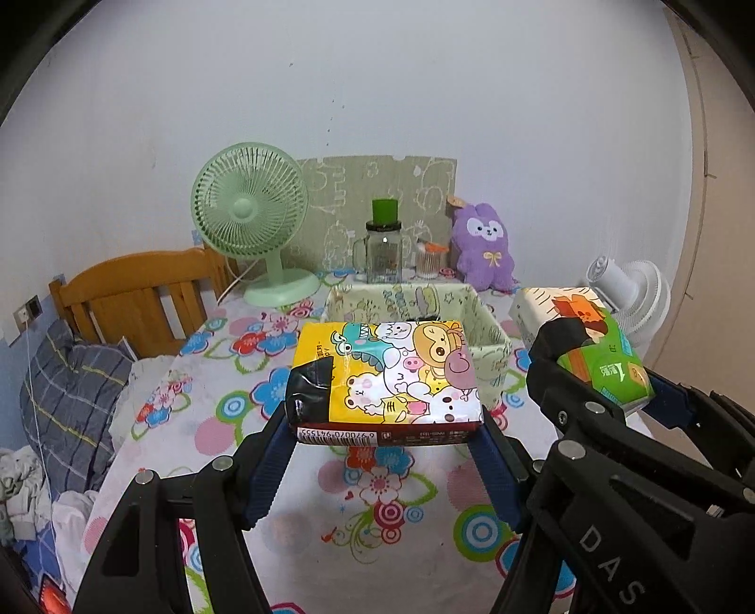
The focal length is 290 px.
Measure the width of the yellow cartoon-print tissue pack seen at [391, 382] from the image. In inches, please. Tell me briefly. Somewhere near 1.9in.
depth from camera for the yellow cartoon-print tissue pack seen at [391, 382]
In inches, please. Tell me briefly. 4.2in.
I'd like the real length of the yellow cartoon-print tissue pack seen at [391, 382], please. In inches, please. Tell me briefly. Roughly 2.8in.
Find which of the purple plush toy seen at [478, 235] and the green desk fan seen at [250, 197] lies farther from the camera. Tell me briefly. The farther one is the purple plush toy.
